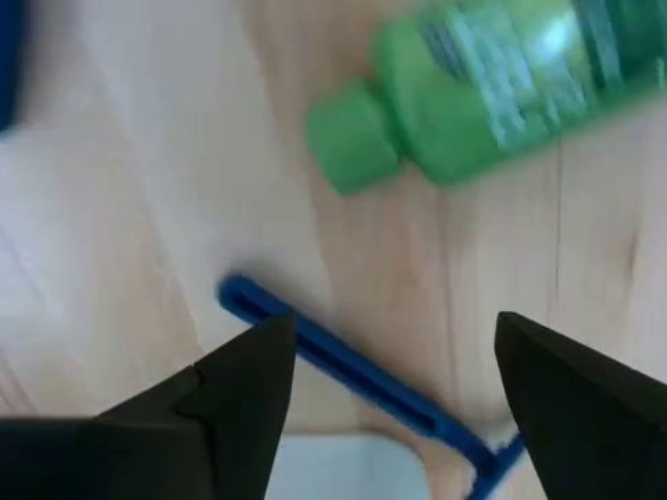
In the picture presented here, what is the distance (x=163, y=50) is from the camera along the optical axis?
111 mm

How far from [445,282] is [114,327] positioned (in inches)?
4.19

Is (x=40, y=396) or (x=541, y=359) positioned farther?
(x=40, y=396)

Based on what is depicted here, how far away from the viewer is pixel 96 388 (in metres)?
0.160

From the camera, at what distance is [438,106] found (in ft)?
0.295

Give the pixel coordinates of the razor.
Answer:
[353, 375]

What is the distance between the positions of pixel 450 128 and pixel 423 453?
12.6cm

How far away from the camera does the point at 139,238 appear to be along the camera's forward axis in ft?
0.440

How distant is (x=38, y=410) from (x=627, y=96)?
204 mm

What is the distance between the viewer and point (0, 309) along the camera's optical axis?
5.82 inches

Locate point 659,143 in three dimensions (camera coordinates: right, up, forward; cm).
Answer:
(8.5, 2.8, 11.3)

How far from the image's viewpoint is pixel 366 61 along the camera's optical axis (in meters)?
0.110

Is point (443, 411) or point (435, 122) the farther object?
point (443, 411)

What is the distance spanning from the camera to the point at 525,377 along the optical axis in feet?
0.287

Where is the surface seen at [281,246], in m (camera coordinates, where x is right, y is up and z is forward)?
(-0.015, 0.001, 0.132)

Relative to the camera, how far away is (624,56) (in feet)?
0.272

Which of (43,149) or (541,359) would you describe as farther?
(43,149)
